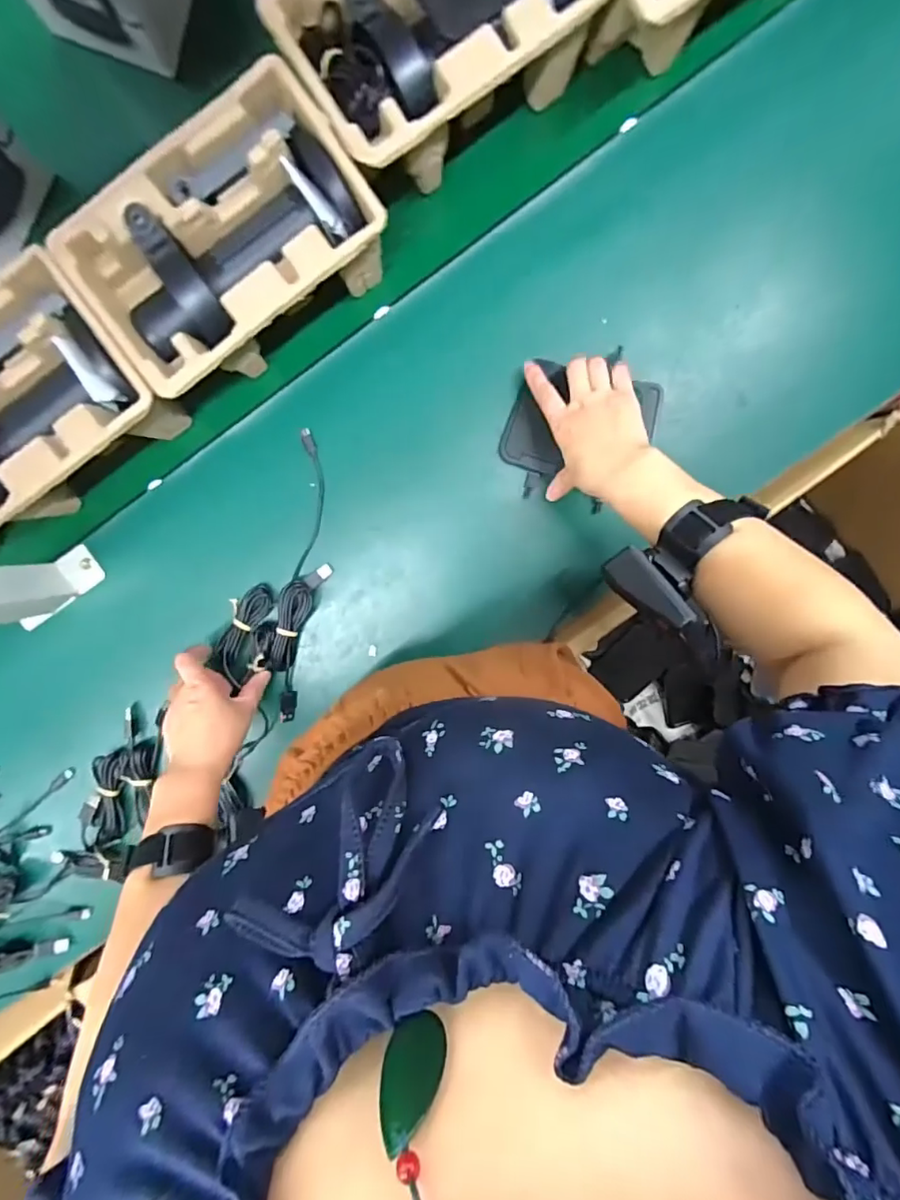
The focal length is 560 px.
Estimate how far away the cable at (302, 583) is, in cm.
54.9
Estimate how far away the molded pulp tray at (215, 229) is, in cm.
48.0
